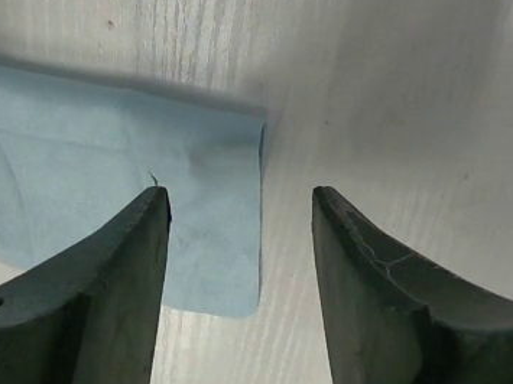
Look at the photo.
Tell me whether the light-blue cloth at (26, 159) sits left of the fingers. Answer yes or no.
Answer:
yes
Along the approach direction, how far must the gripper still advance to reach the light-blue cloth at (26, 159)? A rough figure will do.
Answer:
about 32 millimeters
